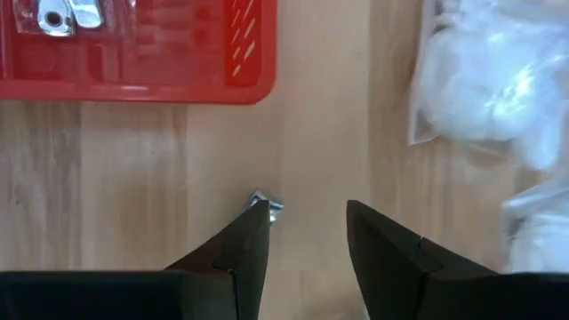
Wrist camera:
- the white packets at (488, 72) L-R distance from jaws: right by 85 mm
- Cam view up-or-down from the gripper's centerline for the white packets at (488, 72): up
- remaining stroke from the fingertips to the white packets at (488, 72): 44 mm
